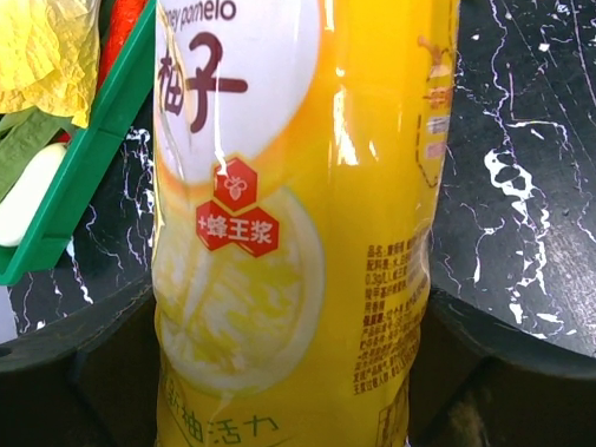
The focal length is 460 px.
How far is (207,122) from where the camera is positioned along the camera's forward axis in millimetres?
73

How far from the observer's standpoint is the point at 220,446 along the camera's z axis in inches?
3.38

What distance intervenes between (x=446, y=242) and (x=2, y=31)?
1.264 feet

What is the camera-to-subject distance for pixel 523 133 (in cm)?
33.7

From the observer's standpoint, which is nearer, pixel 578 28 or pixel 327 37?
pixel 327 37

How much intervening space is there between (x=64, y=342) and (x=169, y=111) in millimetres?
43

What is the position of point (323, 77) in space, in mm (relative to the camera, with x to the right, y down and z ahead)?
(4, -22, 69)

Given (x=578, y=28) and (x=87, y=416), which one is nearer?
(x=87, y=416)

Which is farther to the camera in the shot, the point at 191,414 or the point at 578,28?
the point at 578,28

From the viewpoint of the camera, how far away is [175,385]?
0.295 feet

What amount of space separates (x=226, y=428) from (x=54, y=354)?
1.30 inches

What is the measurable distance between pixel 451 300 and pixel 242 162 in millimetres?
61

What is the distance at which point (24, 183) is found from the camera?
45.1 centimetres

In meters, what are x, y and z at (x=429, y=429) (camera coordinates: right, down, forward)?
(0.029, 0.045, 0.103)

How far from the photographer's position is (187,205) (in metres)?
0.078

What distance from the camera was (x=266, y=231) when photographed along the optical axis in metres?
0.074

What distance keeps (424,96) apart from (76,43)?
39.6cm

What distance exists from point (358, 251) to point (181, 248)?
0.031 m

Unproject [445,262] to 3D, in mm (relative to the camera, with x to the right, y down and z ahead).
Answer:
(112, 29, 354)

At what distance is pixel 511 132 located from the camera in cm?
34.0

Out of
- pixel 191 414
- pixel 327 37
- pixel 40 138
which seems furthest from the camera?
pixel 40 138

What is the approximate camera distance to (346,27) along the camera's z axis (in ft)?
0.220

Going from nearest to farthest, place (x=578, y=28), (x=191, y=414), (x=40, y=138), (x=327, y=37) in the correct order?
(x=327, y=37) < (x=191, y=414) < (x=578, y=28) < (x=40, y=138)
